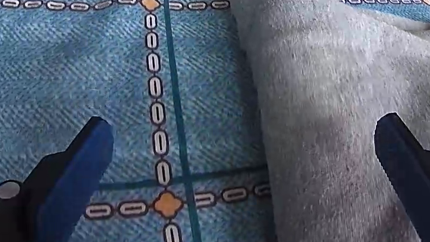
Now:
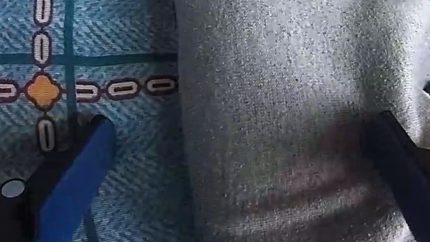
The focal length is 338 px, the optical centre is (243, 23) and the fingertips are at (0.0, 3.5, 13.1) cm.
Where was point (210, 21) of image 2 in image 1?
[284, 146]
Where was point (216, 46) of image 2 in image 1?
[288, 165]
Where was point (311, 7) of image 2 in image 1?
[369, 119]
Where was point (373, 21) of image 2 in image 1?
out of view
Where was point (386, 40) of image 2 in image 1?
out of view
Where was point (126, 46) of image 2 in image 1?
[233, 161]
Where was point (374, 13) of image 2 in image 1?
out of view
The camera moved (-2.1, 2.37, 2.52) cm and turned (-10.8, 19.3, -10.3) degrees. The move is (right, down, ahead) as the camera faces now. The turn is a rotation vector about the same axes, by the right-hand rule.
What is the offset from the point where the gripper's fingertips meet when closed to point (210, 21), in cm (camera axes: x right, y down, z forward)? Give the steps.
Match in image 1: (284, 146)
Lens distortion: too large to triangulate
Depth by eye ≈ 11.4 cm
Right of the camera = (x − centre x) × depth ÷ focal length = (210 − 243) × 11.4 ÷ 338 = -1.1 cm
Down from the camera = (y − centre y) × depth ÷ focal length = (21 − 23) × 11.4 ÷ 338 = -0.1 cm
Offset = (right, down, depth) − fingertips = (-1.1, -0.1, 11.4) − (0.0, 3.5, 13.1) = (-1.1, -3.6, -1.7) cm
Between the fingers? no
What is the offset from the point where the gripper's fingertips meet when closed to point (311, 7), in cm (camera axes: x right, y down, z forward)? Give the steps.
Match in image 1: (369, 119)
Lens distortion: too large to triangulate
Depth by eye ≈ 12.8 cm
Right of the camera = (x − centre x) × depth ÷ focal length = (311 − 243) × 12.8 ÷ 338 = 2.6 cm
Down from the camera = (y − centre y) × depth ÷ focal length = (7 − 23) × 12.8 ÷ 338 = -0.6 cm
Offset = (right, down, depth) − fingertips = (2.6, -0.6, 12.8) − (0.0, 3.5, 13.1) = (2.6, -4.1, -0.3) cm
Between the fingers? no
